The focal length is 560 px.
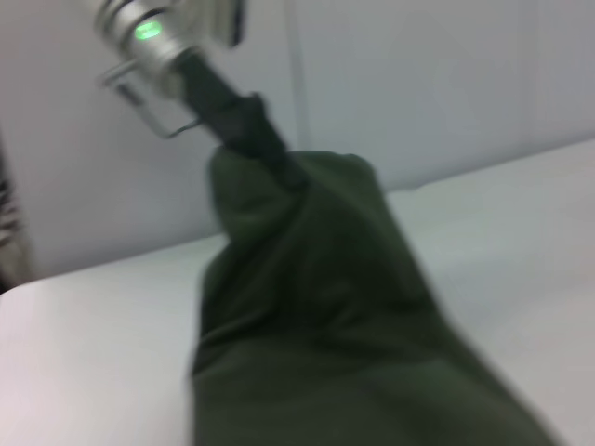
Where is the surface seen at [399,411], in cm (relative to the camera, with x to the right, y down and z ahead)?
(6.6, 12.9, 39.1)

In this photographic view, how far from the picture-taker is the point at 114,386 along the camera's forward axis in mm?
489

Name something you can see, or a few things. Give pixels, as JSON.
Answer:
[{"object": "shirt", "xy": [316, 306]}]

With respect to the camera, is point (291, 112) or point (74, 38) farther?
point (291, 112)

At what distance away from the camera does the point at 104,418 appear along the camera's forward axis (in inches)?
17.69

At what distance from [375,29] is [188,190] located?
36.1 cm

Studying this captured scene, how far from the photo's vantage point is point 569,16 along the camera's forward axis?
2.986ft

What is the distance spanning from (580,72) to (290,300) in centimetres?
73.1

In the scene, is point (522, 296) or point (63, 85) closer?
point (522, 296)

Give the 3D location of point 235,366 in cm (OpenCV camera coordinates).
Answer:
(-5.5, 11.7, 46.4)

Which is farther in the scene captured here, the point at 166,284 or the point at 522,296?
the point at 166,284

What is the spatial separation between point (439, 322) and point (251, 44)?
1.608 ft

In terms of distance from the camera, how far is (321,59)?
820 millimetres

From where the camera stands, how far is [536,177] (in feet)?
2.754

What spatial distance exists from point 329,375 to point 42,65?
1.814 feet

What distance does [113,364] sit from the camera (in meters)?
0.525

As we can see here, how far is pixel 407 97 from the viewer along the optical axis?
2.869 ft

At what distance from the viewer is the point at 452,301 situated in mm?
530
